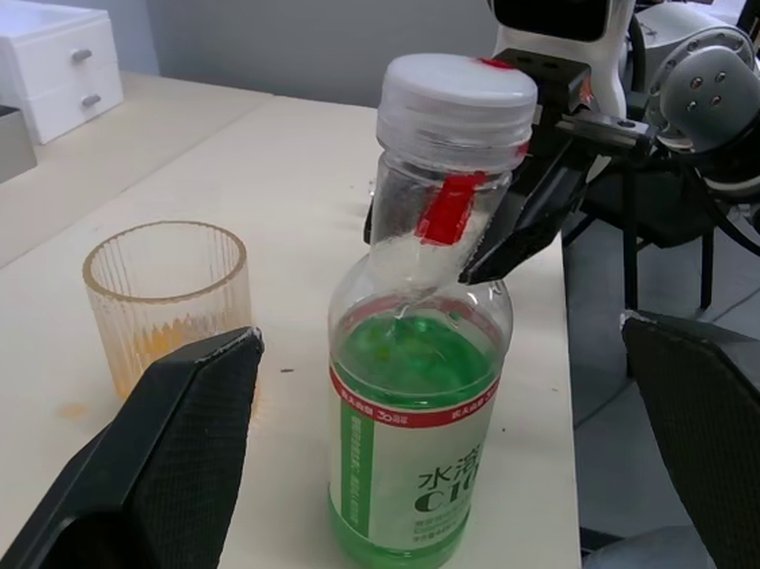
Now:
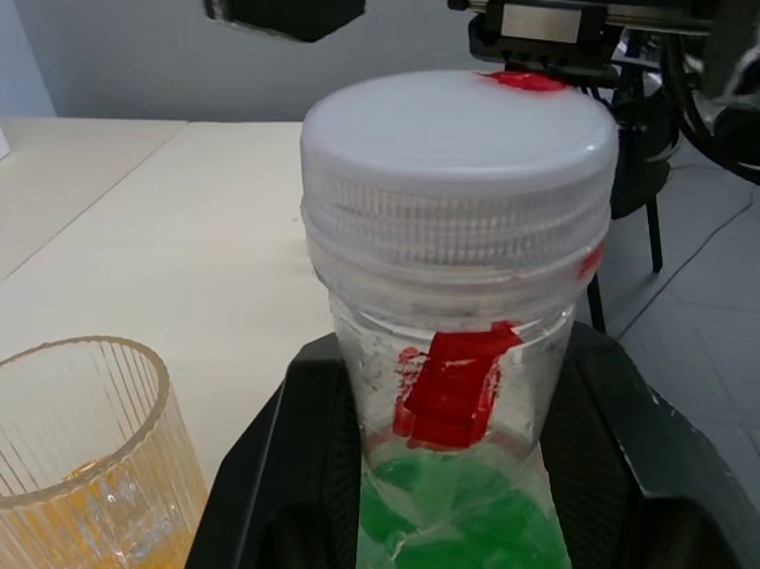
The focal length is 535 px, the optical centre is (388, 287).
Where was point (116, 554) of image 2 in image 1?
hidden
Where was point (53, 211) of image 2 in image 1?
[155, 151]
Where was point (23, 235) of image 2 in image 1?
[131, 166]
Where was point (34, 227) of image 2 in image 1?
[140, 161]
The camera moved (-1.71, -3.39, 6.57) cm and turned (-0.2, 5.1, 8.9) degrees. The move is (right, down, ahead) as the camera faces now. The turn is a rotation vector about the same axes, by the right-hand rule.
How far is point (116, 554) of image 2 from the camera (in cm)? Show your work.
Match in image 1: hidden, so can't triangulate
Depth ≈ 15.6 cm
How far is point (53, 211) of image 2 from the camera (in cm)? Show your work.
Match in image 1: (155, 151)
Lens distortion: small
With the camera's turn undone = (155, 151) rotated by (0.2, -5.1, -8.9) degrees = (76, 186)
Disparity in y = 186 - 211 = -25 px
Pixels from centre = 186 - 287 = -101 px
Depth = (focal length * move down - pixels from centre * move ahead) / disparity = (535 * (-3.39) - (-101) * 6.57) / (-25) = (-1813.65 - (-663.57)) / (-25) = -1150.08 / (-25) = 46.0 cm
